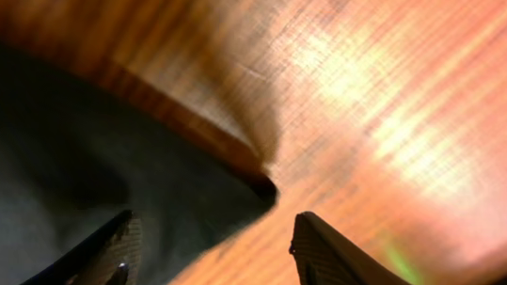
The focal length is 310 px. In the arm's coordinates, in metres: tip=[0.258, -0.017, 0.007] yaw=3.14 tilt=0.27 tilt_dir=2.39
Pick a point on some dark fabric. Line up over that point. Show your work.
Dark fabric: pixel (44, 157)
Going straight down, the gripper lands at: (208, 196)
Error right in the picture ≈ -0.047 m
Error up in the picture ≈ 0.024 m
Picture right, in the arm's axes = (cos(yaw), sin(yaw)) = (cos(3.14), sin(3.14)) = (-1.000, 0.002)
Picture up, in the arm's axes = (-sin(yaw), cos(yaw)) = (-0.002, -1.000)
Move = error right · picture right + error up · picture up = -0.047 · (-1.000, 0.002) + 0.024 · (-0.002, -1.000) = (0.047, -0.024) m
Goal = tip + move = (0.258, -0.017) + (0.047, -0.024) = (0.305, -0.041) m
Length of the move = √(0.047² + (-0.024)²) = 0.053 m
Lined up before the move (within 0.02 m)? 0.053 ≥ 0.02, so no
